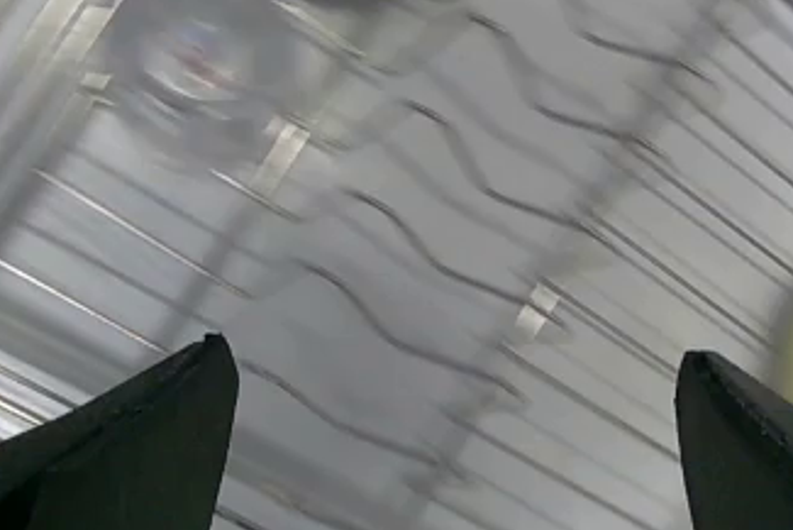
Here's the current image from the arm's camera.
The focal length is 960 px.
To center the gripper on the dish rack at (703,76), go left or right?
right
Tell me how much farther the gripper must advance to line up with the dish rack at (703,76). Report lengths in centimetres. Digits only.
22.9
